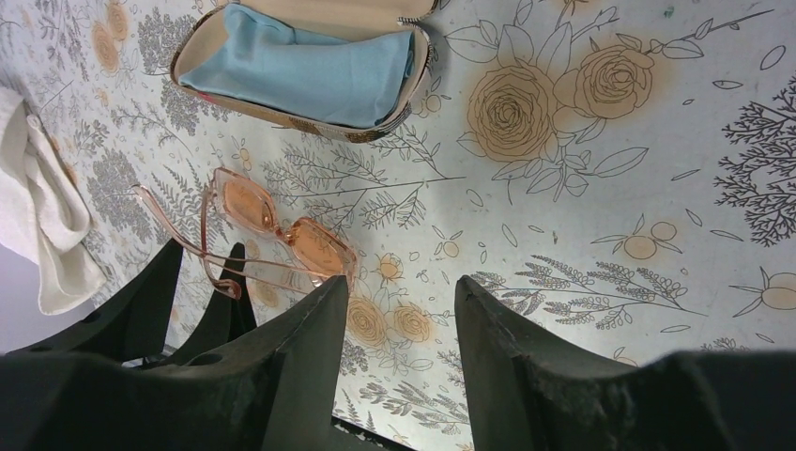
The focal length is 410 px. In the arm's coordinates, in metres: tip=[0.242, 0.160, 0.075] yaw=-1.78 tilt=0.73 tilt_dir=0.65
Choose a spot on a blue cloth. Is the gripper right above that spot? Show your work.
Blue cloth: at (327, 79)
Where the gripper would land: (480, 218)
Gap right in the image ≈ -0.070 m
Gap up in the image ≈ 0.065 m
Image right, in the arm's axes = (cos(yaw), sin(yaw)) = (cos(-1.78), sin(-1.78)) = (-0.208, -0.978)
Image up, in the arm's axes = (-sin(yaw), cos(yaw)) = (0.978, -0.208)
Move = gap right · image right + gap up · image up = -0.070 · (-0.208, -0.978) + 0.065 · (0.978, -0.208) = (0.078, 0.055) m
New position = tip + move = (0.242, 0.160) + (0.078, 0.055) = (0.320, 0.215) m
Distance to move = √(0.078² + 0.055²) = 0.095 m
Lined up (within 0.02 m)? 0.095 ≥ 0.02, so no
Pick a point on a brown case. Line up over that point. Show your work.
Brown case: at (349, 19)
Where the gripper would land: (480, 218)
Gap right in the image ≈ -0.077 m
Gap up in the image ≈ 0.091 m
Image right, in the arm's axes = (cos(yaw), sin(yaw)) = (cos(-1.78), sin(-1.78)) = (-0.208, -0.978)
Image up, in the arm's axes = (-sin(yaw), cos(yaw)) = (0.978, -0.208)
Move = gap right · image right + gap up · image up = -0.077 · (-0.208, -0.978) + 0.091 · (0.978, -0.208) = (0.105, 0.056) m
New position = tip + move = (0.242, 0.160) + (0.105, 0.056) = (0.347, 0.216) m
Distance to move = √(0.105² + 0.056²) = 0.119 m
Lined up before moving (within 0.02 m)? 0.119 ≥ 0.02, so no
